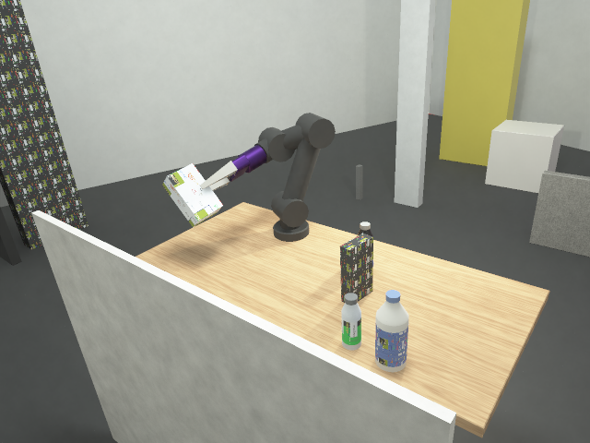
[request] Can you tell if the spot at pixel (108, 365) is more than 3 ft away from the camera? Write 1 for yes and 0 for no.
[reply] 1
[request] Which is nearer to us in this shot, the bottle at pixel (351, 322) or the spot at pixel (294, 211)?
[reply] Closer: the bottle at pixel (351, 322)
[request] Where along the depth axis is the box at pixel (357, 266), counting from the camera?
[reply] I'd say 4 ft.
